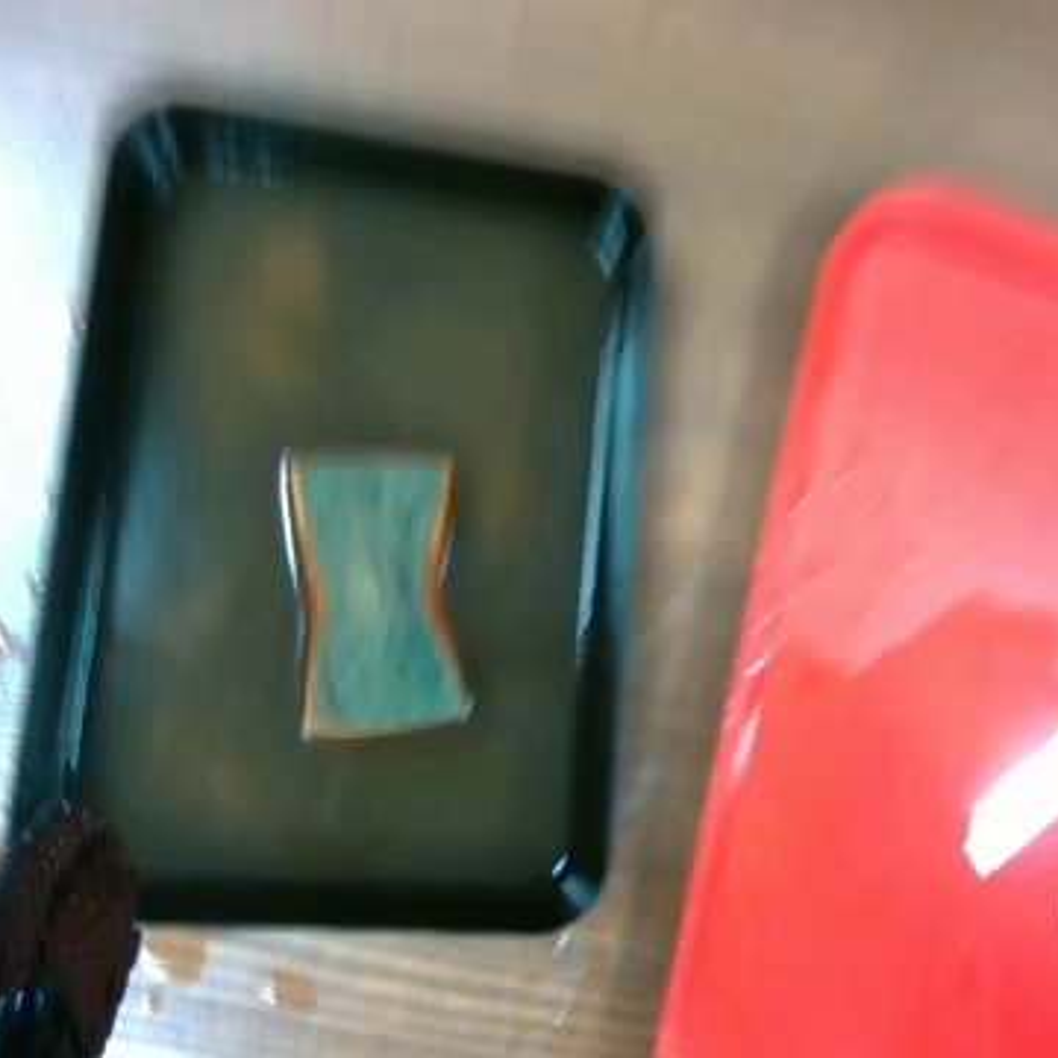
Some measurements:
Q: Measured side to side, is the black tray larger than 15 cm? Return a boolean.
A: True
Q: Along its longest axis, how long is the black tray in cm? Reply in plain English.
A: Probably 28.3 cm.
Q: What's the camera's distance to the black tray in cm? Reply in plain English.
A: Somewhere near 35.1 cm.
